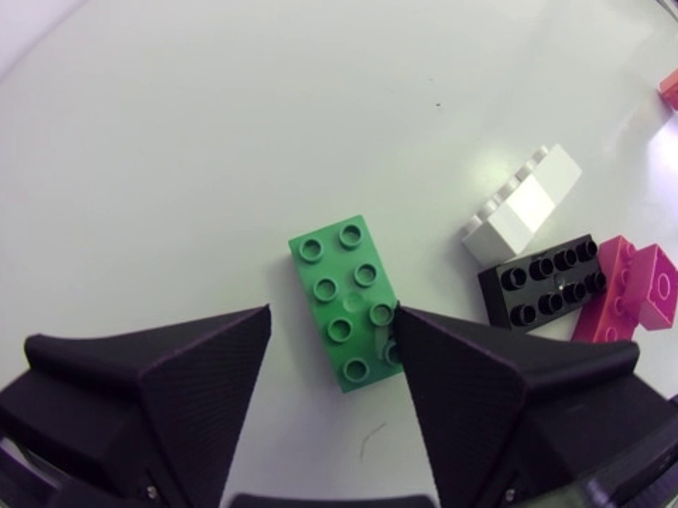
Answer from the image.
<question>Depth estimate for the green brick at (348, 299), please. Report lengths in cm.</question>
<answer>13.4 cm</answer>
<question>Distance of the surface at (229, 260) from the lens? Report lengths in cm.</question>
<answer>14.3 cm</answer>
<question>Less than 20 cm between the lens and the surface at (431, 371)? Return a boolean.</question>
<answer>True</answer>
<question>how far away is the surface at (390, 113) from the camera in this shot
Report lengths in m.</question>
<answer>0.159 m</answer>
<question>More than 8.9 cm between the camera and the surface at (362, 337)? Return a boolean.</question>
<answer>True</answer>
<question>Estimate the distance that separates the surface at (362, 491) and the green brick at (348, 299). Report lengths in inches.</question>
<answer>3.6 in</answer>
